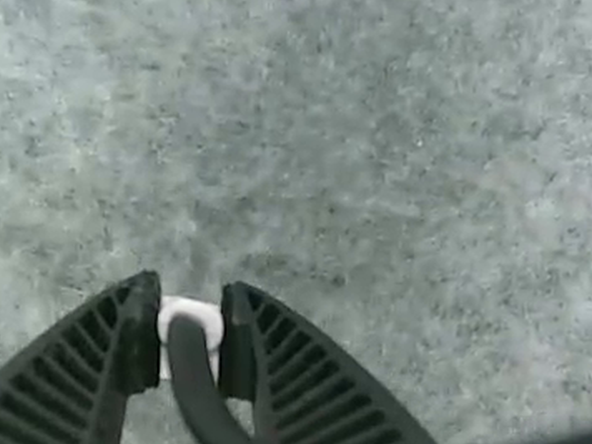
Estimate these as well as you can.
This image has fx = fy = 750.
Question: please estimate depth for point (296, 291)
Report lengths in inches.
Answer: approx. 6.9 in

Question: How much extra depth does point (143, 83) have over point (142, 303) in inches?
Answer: approx. 1.8 in

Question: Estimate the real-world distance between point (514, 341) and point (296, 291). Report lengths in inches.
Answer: approx. 2.1 in

